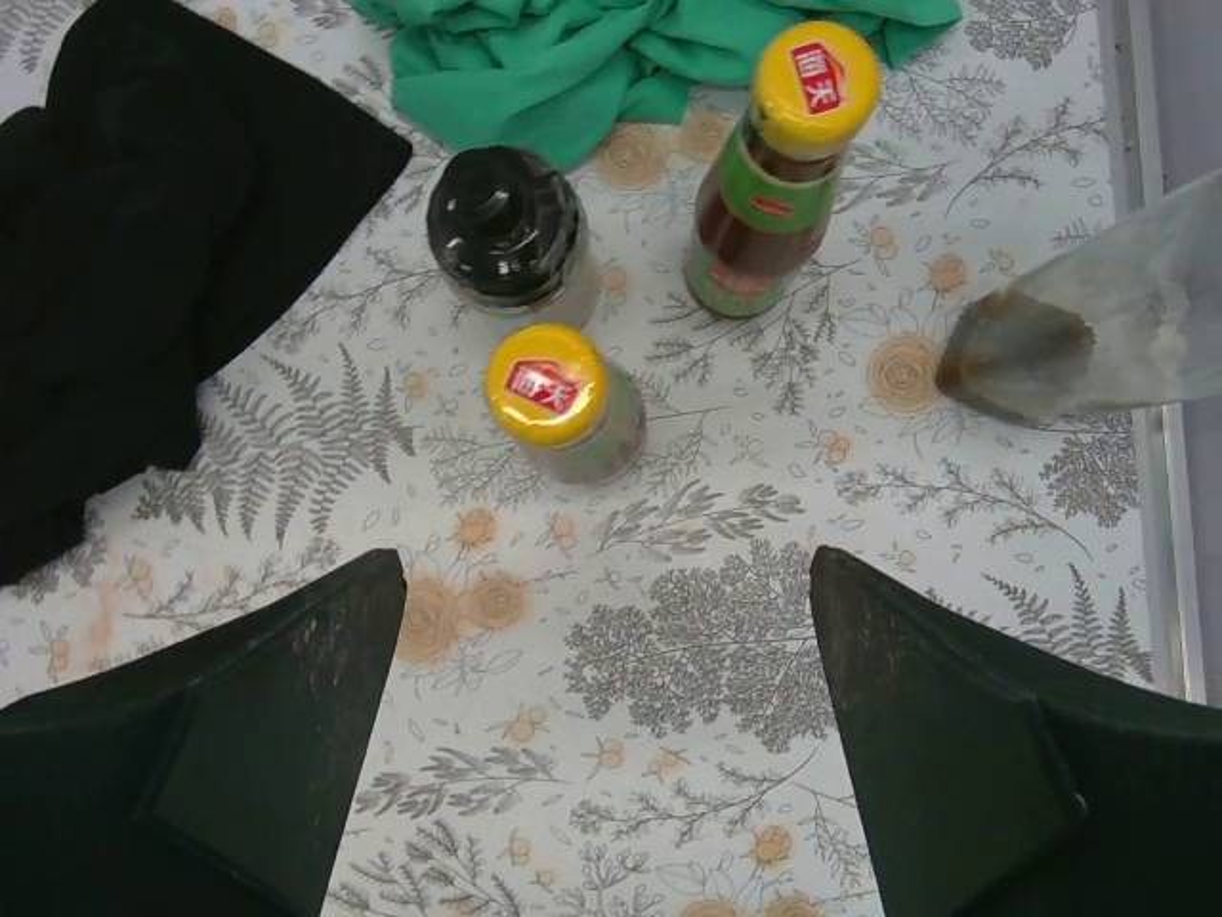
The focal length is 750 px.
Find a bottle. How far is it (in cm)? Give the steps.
Pixel: (766, 199)
Opposite edges: (726, 144), (835, 195)
Apparent size = √((835 - 726)² + (195 - 144)²) = 120 px
Physical size ≈ 3.9 cm
Distance from the camera = focal length · physical size / apparent size = 750 · 3.9 / 120 = 24.4 cm
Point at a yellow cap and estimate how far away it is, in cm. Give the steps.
Pixel: (816, 75)
Opposite edges: (758, 63), (867, 117)
Apparent size = √((867 - 758)² + (117 - 63)²) = 122 px
Physical size ≈ 3.2 cm
Distance from the camera = focal length · physical size / apparent size = 750 · 3.2 / 122 = 19.7 cm
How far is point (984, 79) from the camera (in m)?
0.38
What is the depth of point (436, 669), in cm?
38.6
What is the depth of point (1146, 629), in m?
0.37
